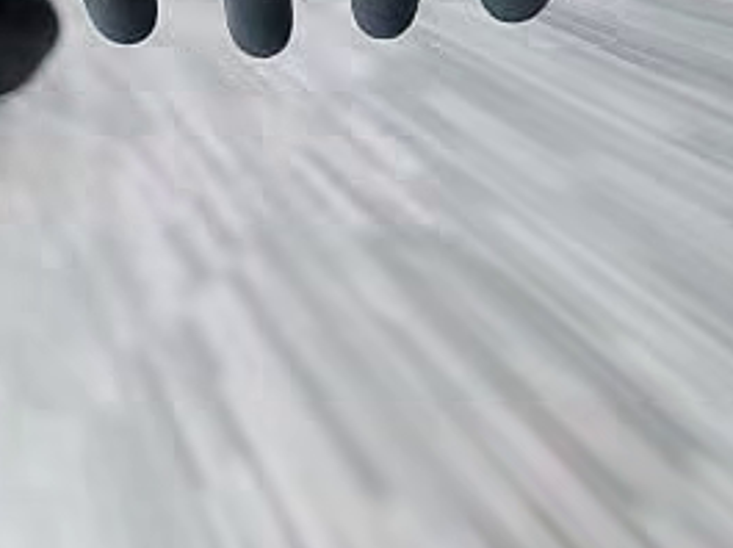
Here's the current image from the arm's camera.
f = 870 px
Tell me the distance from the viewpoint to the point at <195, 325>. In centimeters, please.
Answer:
Around 116.5 cm.
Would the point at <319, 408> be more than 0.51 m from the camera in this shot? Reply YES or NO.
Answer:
YES
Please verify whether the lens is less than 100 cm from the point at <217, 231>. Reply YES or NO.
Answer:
NO
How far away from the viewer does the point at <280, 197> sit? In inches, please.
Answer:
The point at <280, 197> sits about 47.0 in away.
